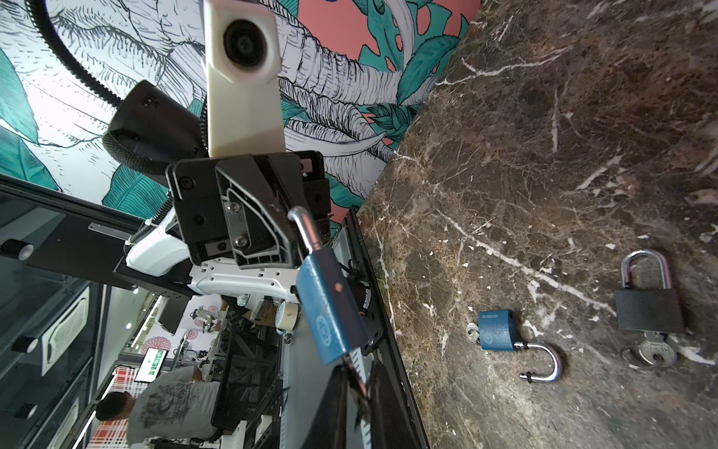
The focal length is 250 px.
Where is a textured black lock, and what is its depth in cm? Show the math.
Location: (647, 309)
Edges: (641, 250), (651, 331)
Apparent size = √((651 − 641)² + (331 − 250)²) = 82 px
Real size ≈ 5.8 cm
Depth = focal length × real size ÷ apparent size = 250 × 5.8 ÷ 82 = 17.7 cm
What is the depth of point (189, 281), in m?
0.436
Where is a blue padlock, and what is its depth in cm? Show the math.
Location: (322, 287)
Edges: (293, 207), (346, 353)
Apparent size = √((346 − 293)² + (353 − 207)²) = 155 px
Real size ≈ 5.6 cm
Depth = focal length × real size ÷ apparent size = 250 × 5.6 ÷ 155 = 9.0 cm
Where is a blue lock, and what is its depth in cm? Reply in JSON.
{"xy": [494, 332], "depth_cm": 26.2}
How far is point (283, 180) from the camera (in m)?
0.140
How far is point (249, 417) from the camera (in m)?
0.899
